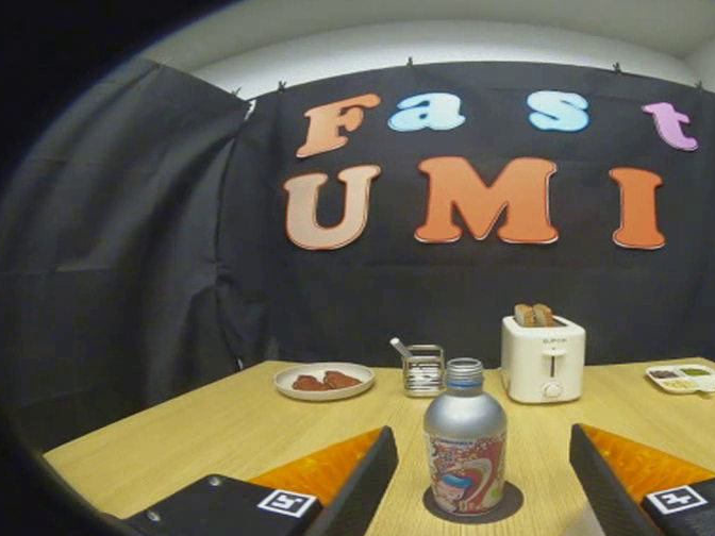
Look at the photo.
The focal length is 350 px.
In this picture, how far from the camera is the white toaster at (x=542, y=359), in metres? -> 0.447 metres.
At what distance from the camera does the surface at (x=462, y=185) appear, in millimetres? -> 812 millimetres.
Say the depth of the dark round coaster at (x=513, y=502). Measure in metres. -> 0.231 metres.
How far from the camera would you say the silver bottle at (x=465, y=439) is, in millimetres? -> 221 millimetres.
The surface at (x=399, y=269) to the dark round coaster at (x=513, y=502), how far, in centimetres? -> 68.5 centimetres.
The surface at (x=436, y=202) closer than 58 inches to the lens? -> Yes.
